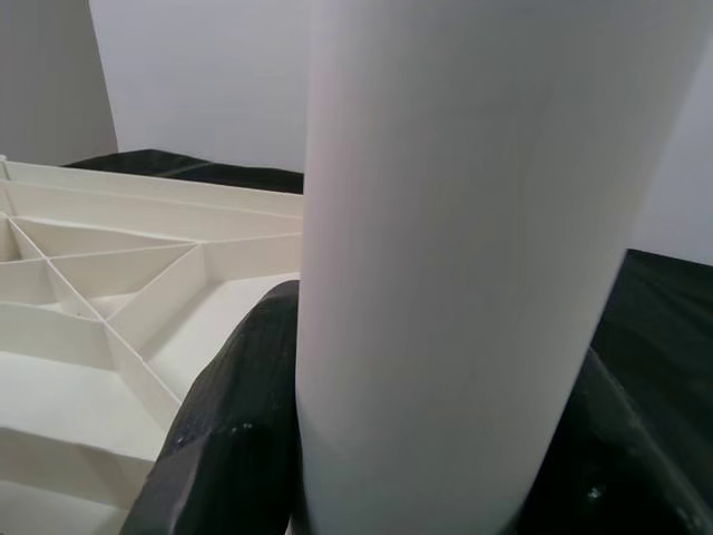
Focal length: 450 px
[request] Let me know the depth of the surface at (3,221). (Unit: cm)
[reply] Approximately 40.9 cm.
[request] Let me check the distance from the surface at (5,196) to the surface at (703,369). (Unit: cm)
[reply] Approximately 63.3 cm.
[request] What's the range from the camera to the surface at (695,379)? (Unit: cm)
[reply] Approximately 32.8 cm.
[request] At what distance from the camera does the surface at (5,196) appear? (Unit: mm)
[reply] Approximately 438 mm.
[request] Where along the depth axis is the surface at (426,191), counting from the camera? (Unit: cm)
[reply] Approximately 5.4 cm.
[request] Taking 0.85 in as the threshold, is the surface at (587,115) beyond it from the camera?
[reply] Yes.
